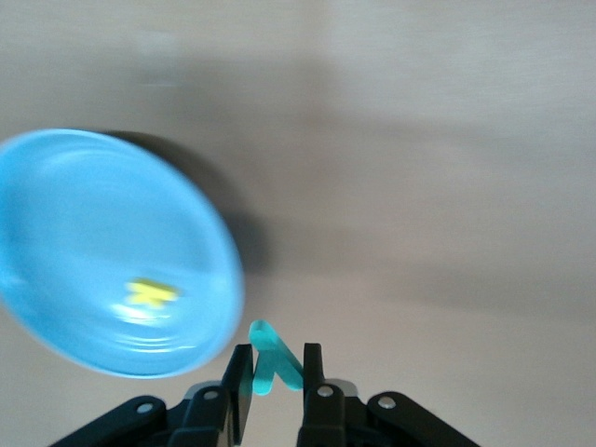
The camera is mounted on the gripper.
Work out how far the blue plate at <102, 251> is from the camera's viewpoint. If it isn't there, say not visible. Maybe 27.0 cm.
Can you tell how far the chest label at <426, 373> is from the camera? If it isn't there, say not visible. not visible
